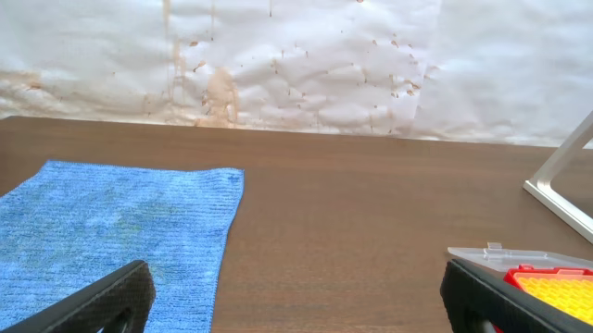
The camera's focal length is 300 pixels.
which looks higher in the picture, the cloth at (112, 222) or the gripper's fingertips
the cloth at (112, 222)
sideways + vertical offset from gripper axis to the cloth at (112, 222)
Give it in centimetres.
left by 22.1 cm and down by 13.8 cm
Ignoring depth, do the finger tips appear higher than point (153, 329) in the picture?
yes
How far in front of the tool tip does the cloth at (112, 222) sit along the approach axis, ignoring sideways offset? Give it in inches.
7.8 in
